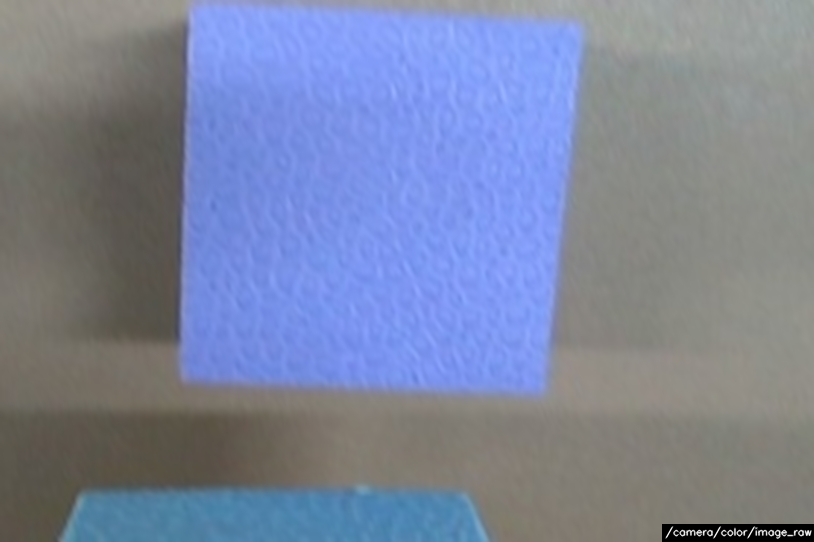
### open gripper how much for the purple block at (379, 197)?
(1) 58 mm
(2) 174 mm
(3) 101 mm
(1) 58 mm

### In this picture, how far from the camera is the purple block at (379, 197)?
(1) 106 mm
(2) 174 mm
(2) 174 mm

